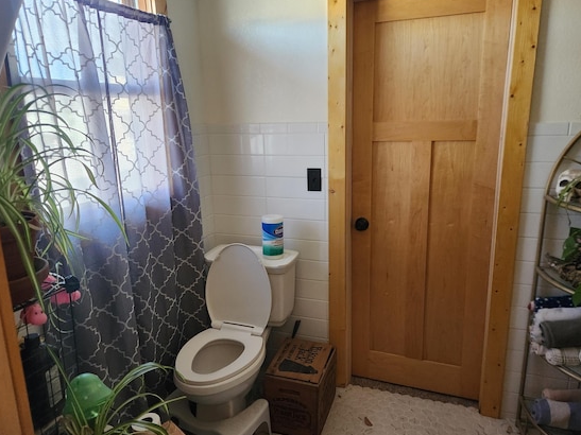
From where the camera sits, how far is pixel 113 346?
1787 millimetres

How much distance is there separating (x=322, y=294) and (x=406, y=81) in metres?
1.15

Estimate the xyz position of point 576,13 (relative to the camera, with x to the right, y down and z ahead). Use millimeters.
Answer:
(1103, -788, 1687)

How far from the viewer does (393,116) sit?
2.11 metres

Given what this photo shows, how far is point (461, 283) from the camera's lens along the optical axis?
2.16m

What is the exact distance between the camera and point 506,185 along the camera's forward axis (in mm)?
1868

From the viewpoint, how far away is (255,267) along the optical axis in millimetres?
2141

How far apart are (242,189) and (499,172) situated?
4.20ft

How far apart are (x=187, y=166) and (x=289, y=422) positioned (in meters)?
1.33

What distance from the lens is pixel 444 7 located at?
1931 millimetres

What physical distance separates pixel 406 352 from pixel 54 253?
1.79 meters

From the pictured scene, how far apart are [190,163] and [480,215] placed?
1.42 metres

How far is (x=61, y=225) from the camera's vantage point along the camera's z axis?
3.70ft

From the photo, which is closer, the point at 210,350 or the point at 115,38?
the point at 115,38

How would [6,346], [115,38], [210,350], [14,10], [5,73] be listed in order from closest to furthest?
1. [6,346]
2. [14,10]
3. [5,73]
4. [115,38]
5. [210,350]

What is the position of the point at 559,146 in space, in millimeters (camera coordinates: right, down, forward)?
(1110, -291, 1789)

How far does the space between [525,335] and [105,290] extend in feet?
6.14

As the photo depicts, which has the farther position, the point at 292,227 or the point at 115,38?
the point at 292,227

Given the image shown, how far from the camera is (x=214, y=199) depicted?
2.46 m

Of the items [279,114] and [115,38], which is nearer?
[115,38]

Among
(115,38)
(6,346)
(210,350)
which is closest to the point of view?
(6,346)

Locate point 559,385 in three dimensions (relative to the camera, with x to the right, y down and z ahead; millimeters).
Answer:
(1252, 785, 1985)

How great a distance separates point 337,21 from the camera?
200 cm
